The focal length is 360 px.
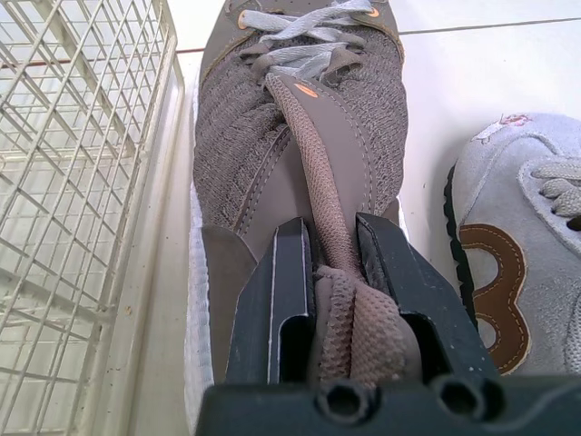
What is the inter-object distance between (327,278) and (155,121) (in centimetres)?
16.1

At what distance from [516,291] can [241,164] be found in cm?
9.9

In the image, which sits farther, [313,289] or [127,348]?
[127,348]

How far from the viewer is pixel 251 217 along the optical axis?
10.3cm

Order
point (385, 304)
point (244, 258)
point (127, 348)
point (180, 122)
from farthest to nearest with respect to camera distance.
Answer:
point (180, 122)
point (127, 348)
point (244, 258)
point (385, 304)

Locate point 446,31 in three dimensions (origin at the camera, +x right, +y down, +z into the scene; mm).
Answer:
(113, -135, 252)

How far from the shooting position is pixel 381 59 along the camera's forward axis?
144 millimetres

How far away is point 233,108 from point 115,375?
0.115 metres

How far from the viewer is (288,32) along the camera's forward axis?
0.149 metres

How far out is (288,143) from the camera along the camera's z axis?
4.15 inches

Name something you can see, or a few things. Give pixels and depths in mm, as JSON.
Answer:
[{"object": "grey shoe", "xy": [517, 236], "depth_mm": 121}]

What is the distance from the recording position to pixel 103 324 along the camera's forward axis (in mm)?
148

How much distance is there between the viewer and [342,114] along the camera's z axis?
11.3cm

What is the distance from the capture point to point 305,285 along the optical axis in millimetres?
68

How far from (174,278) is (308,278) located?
0.108 metres

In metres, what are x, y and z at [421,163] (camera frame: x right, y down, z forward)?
(0.071, -0.030, 0.191)

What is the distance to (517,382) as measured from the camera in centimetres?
5.0

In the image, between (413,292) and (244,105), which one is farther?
(244,105)
